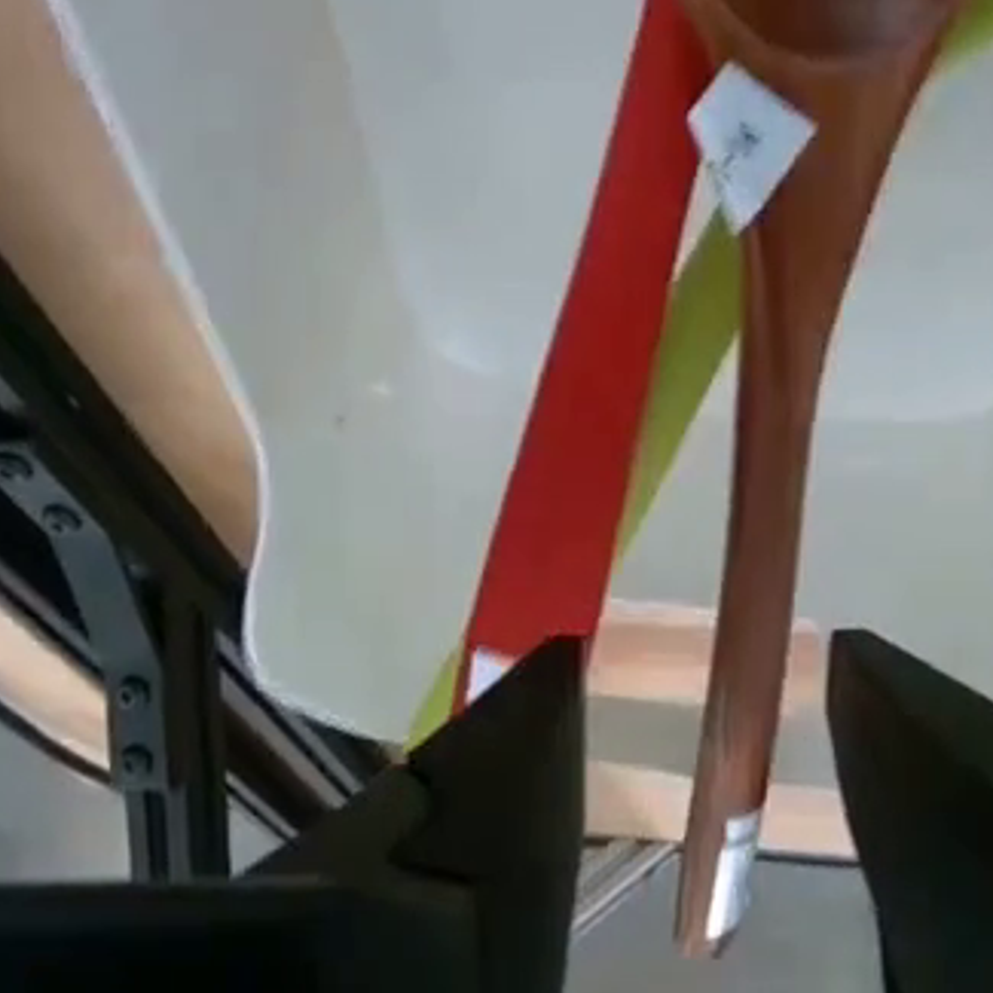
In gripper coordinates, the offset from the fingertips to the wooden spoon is 1 centimeter to the right, 7 centimeters up and 2 centimeters forward.
